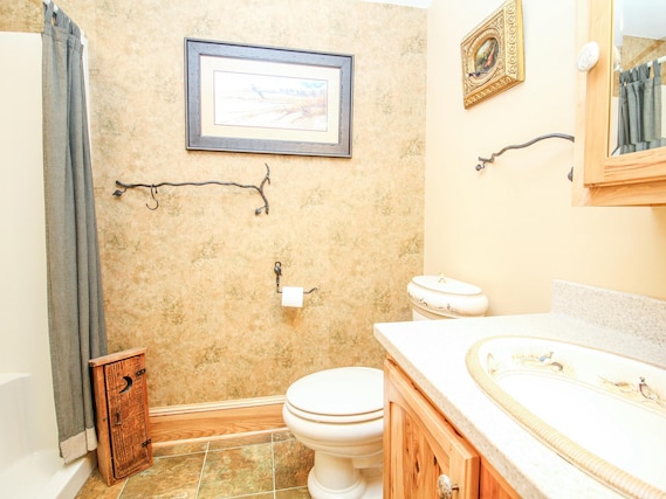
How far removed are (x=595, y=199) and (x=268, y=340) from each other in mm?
1493

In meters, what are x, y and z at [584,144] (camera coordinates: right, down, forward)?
(0.52, -0.22, 0.66)

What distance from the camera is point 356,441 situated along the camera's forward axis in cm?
109

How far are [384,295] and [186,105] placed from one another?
4.70ft

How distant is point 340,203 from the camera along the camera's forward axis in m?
1.74

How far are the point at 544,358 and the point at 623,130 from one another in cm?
48

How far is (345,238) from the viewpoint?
5.75 feet

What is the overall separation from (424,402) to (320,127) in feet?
4.71

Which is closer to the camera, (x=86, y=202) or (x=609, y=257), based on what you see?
(x=609, y=257)

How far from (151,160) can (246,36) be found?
0.78 m

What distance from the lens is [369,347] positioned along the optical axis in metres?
1.82

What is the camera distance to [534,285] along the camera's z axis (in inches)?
43.6

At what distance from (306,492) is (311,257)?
1.05 metres

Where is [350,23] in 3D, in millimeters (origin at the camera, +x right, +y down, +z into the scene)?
(91, -1197, 1674)

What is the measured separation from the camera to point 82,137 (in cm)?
126

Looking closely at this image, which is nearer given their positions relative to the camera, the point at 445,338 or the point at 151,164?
the point at 445,338

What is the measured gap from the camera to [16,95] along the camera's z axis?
1.26 meters

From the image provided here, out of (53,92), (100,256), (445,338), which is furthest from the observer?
(100,256)

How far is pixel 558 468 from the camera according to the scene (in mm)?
367

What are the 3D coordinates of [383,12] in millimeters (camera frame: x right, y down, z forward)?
(268, -1278, 1705)

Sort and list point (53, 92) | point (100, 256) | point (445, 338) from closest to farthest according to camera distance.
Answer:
1. point (445, 338)
2. point (53, 92)
3. point (100, 256)

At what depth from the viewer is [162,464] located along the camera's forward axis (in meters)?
1.44

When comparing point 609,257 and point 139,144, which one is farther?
point 139,144
